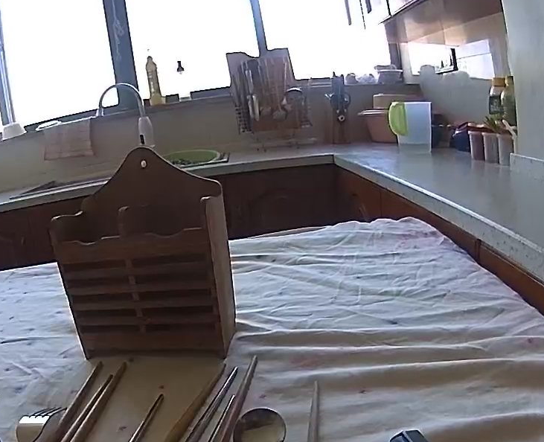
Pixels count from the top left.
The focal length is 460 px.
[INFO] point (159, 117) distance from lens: 193 cm
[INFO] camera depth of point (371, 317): 44 cm
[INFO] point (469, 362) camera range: 33 cm
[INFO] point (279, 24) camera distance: 209 cm
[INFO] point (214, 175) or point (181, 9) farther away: point (181, 9)
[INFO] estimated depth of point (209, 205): 37 cm
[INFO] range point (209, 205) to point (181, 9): 199 cm
